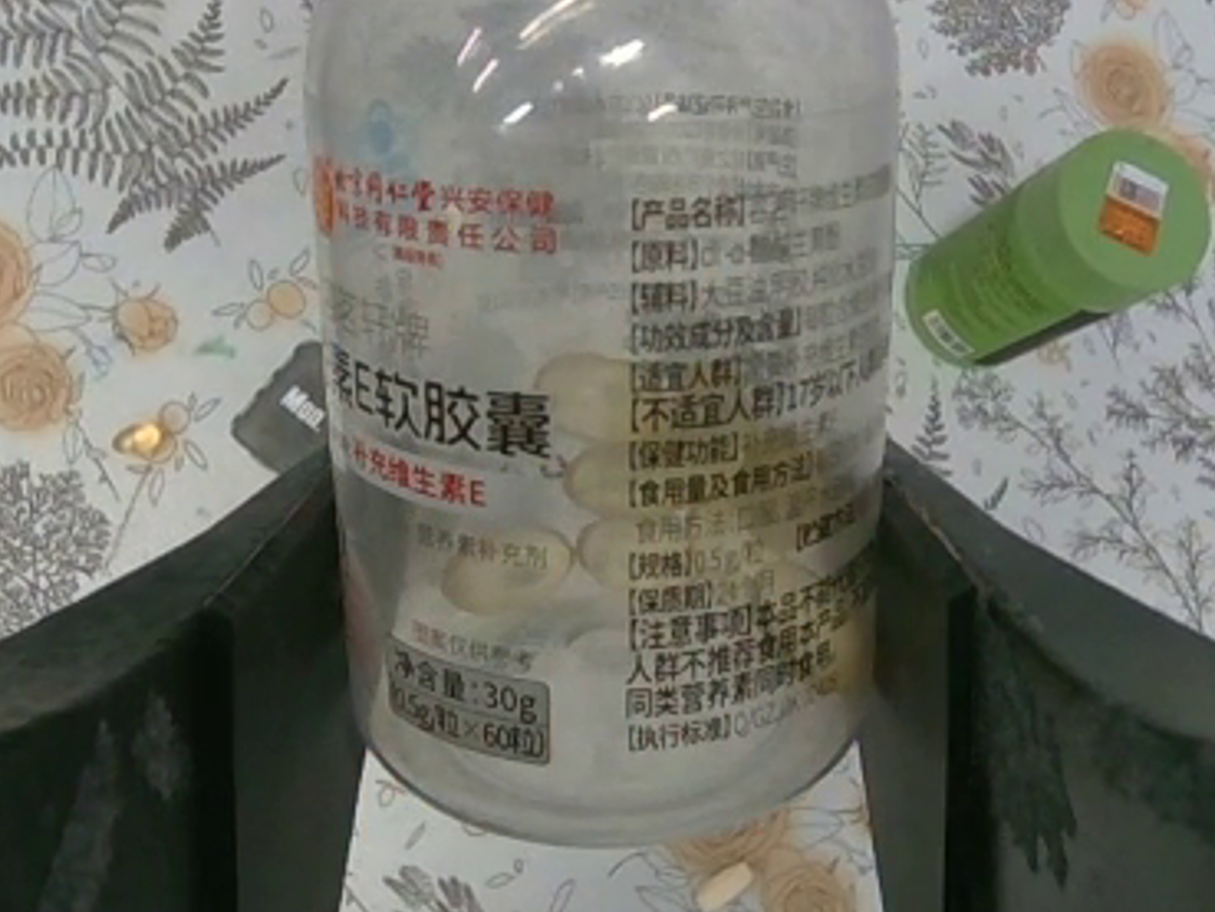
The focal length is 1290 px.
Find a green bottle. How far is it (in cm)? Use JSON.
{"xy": [1107, 232], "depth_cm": 36.7}
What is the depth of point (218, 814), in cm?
8.6
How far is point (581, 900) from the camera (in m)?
0.390
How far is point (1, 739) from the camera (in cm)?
6.4
